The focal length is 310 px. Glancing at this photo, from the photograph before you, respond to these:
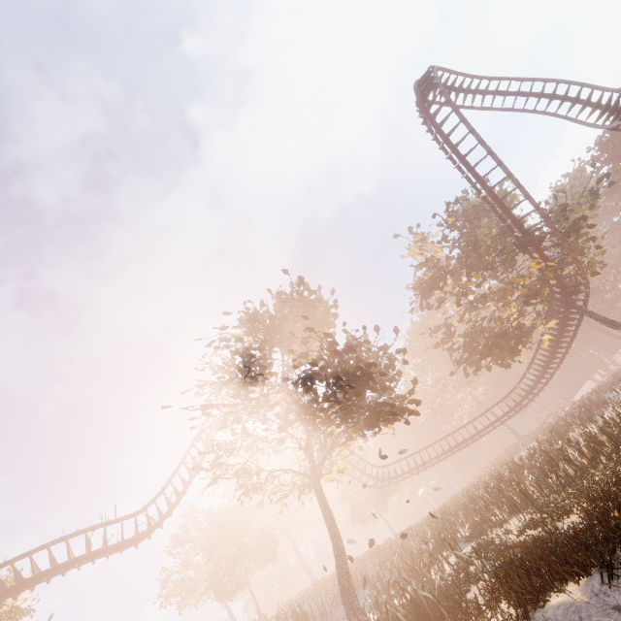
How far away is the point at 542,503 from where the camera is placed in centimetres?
1269

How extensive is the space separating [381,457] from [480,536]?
7832mm

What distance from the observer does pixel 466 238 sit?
2450cm

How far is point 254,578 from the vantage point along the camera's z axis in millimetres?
70125

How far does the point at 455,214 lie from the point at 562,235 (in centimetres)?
792

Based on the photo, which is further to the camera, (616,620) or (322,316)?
(322,316)

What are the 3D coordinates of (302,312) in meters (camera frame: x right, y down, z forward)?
(-0.47, 0.14, 17.73)

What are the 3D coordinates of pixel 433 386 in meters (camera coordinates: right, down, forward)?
(20.78, 12.89, 52.56)

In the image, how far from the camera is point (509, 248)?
77.5ft

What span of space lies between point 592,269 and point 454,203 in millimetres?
12789

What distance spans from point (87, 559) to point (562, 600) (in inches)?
938

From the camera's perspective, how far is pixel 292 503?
46.9 m

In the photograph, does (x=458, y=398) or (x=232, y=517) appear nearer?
(x=232, y=517)

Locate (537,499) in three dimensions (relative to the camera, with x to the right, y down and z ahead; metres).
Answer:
(10.19, 8.49, 13.96)

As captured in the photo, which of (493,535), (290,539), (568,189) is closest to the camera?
(493,535)

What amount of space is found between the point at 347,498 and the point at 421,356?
88.5ft

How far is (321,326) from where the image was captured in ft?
59.9

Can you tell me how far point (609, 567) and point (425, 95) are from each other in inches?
967

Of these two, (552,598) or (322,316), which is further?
(322,316)

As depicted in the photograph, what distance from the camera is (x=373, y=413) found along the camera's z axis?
14555 mm

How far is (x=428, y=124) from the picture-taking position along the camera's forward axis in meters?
21.1

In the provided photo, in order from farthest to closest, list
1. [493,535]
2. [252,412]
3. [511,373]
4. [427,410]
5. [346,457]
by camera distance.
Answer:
[511,373]
[427,410]
[346,457]
[493,535]
[252,412]

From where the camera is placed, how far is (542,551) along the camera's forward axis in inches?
287
